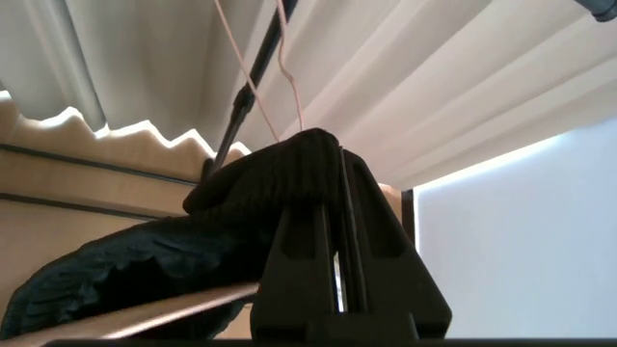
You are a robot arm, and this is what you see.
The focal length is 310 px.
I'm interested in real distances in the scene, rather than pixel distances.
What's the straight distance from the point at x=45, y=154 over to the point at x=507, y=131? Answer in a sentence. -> The distance is about 159.6 centimeters.
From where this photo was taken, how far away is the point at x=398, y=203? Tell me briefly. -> 167.9 centimeters.
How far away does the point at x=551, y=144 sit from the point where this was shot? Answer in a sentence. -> Its depth is about 104.2 centimeters.
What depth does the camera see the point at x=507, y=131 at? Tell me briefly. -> About 103.4 centimeters from the camera.
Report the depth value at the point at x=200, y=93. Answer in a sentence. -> The point at x=200, y=93 sits about 102.4 centimeters away.
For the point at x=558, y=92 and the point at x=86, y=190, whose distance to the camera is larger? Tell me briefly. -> The point at x=86, y=190.
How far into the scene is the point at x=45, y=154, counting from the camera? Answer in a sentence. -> The point at x=45, y=154 sits about 110.3 centimeters away.
